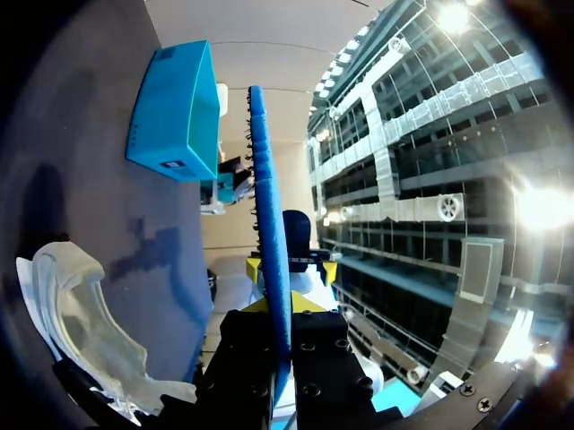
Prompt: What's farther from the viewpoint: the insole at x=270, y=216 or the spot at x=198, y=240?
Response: spot at x=198, y=240

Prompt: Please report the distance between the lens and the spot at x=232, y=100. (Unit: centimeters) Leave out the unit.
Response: 205.2

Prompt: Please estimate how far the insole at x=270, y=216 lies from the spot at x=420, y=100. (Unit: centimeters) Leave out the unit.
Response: 562.3

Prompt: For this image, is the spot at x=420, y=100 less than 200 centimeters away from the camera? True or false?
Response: False

